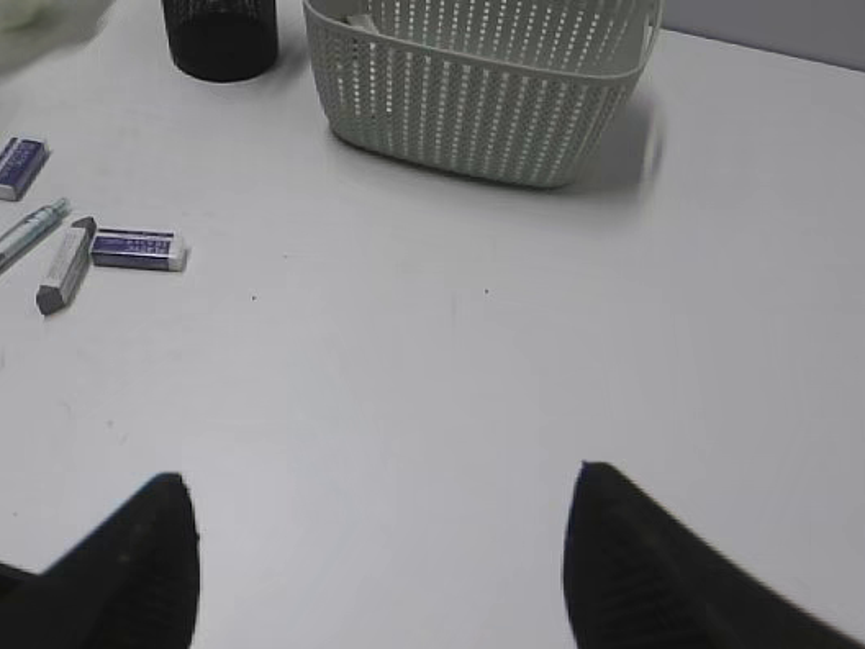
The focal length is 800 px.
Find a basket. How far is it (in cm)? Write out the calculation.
Position in the image: (502, 90)
Edge pixels: (318, 93), (629, 93)
Span in pixels = 629 - 318 = 311 px
Actual span ≈ 18.7 cm
Distance = focal length × actual span / span in pixels = 800 × 18.7 / 311 = 48.1 cm
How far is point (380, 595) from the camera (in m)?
0.34
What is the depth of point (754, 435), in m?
0.41
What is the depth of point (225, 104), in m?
0.55
